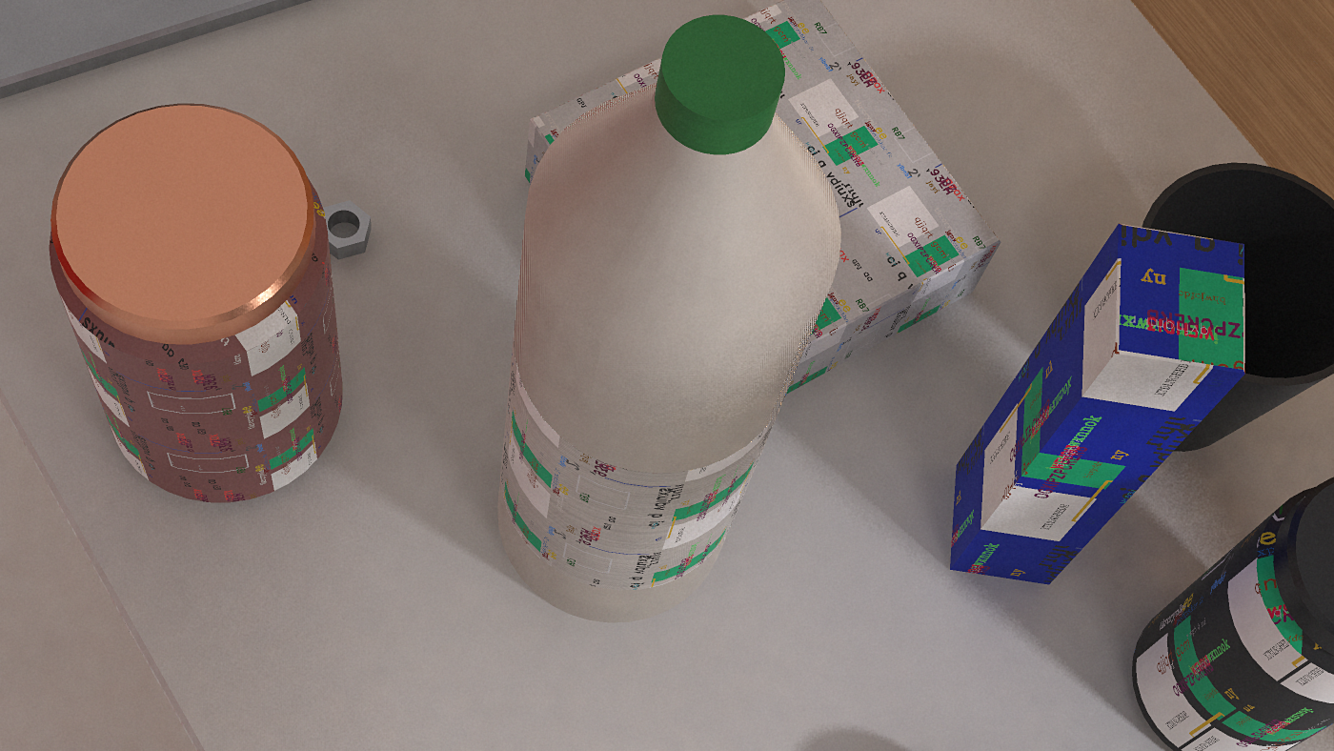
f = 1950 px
Measured in 3D, the distance from the nut @ x=349, y=216 to the box @ x=1101, y=401 is 325 millimetres.
In the depth comparison of the bottle @ x=658, y=324 and the jar @ x=201, y=298, the closer one is the bottle.
The nut @ x=349, y=216 sits 785 millimetres from the camera.
The z-distance from the camera to the box @ x=1101, y=401 is 605 millimetres.
In the real scene, the jar @ x=201, y=298 and the bottle @ x=658, y=324 are separated by 168 millimetres, point to point.
From the look of it, the surface at x=220, y=427 is 665 millimetres from the camera.
Along the camera's viewing axis, the surface at x=93, y=388 is 748 millimetres out.
The surface at x=75, y=327 sits 630 millimetres from the camera.
